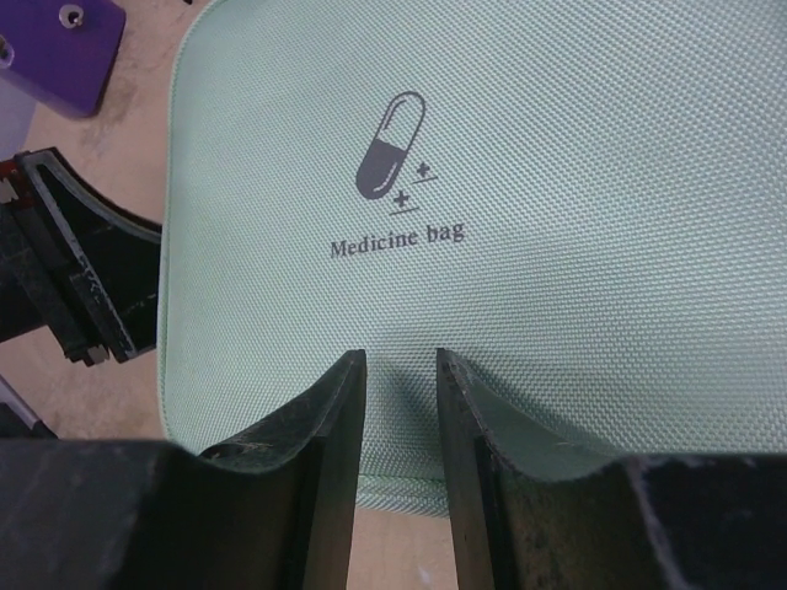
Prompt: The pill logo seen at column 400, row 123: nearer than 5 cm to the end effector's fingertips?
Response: no

